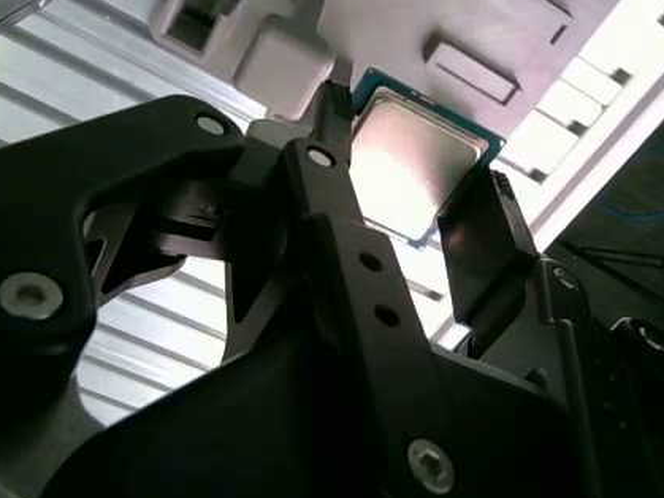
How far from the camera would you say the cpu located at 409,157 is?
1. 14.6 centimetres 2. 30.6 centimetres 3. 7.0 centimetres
1. 14.6 centimetres
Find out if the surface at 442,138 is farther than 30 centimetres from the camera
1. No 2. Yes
1. No
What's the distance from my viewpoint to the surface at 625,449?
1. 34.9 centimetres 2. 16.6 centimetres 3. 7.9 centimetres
3. 7.9 centimetres
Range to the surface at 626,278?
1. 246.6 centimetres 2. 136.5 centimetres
2. 136.5 centimetres
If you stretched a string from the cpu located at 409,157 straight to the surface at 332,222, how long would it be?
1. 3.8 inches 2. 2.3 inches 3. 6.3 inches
2. 2.3 inches
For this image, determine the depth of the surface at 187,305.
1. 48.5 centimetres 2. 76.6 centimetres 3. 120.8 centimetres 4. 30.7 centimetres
1. 48.5 centimetres
